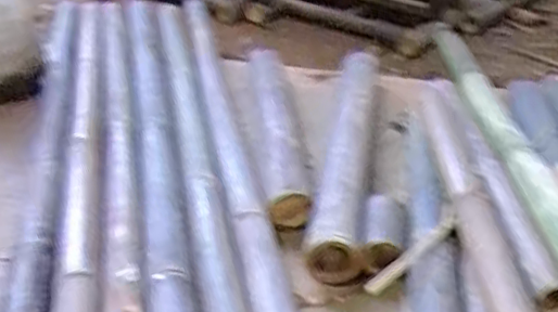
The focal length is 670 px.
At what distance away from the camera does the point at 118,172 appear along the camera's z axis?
1122mm

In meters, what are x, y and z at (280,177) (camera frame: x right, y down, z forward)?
(0.003, 0.038, 1.217)

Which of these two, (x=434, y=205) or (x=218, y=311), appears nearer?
(x=218, y=311)

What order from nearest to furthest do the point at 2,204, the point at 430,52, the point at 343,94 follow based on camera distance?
the point at 2,204
the point at 343,94
the point at 430,52

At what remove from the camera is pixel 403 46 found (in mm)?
2124

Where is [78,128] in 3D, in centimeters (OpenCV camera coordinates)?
(-35.6, -4.9, 120.9)

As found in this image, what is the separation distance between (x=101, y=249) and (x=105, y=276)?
4.8 cm

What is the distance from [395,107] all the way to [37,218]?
2.358 ft

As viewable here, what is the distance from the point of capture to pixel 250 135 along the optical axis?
50.66 inches

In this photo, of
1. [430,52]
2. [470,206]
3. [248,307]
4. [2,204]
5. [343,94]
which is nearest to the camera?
[248,307]

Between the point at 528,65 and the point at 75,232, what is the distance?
1620mm

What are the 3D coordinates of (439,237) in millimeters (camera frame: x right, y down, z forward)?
(233, 119, 975)

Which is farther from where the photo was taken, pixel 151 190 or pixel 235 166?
pixel 235 166

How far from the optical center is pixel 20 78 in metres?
1.351

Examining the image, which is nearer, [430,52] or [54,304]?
[54,304]

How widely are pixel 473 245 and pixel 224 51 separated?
1077mm

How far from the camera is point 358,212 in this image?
108.0cm

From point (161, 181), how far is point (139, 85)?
1.095ft

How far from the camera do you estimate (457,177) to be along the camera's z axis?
3.437ft

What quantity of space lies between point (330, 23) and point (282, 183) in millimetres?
1357

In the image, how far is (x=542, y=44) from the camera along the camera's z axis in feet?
7.283

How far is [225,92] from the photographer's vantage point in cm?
145.6

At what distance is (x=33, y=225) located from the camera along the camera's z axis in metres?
1.045
